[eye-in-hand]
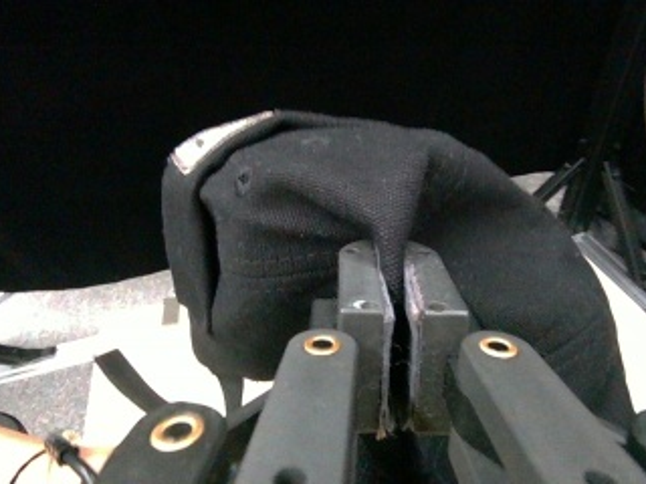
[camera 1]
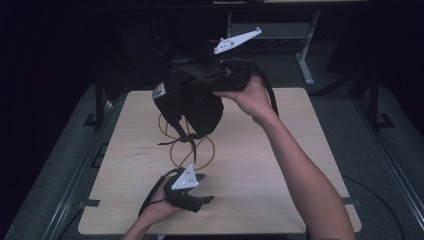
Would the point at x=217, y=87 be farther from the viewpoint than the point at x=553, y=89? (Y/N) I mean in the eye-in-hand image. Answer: N.
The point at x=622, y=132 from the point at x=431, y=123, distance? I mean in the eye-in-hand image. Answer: About 59.3 cm.
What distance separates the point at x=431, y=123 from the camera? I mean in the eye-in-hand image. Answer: About 122.4 cm.
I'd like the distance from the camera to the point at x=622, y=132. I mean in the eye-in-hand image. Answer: About 126.7 cm.
